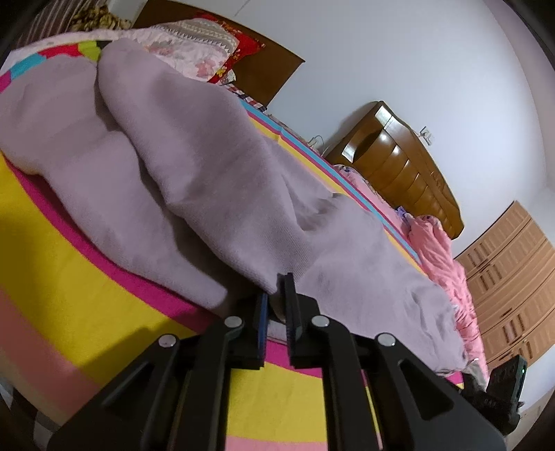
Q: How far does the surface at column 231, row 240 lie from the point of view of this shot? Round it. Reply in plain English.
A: I'd say 11 centimetres.
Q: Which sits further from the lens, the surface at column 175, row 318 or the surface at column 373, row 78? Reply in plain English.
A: The surface at column 373, row 78, by depth.
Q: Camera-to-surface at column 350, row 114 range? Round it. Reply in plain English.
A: 139 centimetres from the camera.
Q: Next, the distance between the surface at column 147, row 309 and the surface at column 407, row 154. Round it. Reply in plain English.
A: The distance is about 185 centimetres.
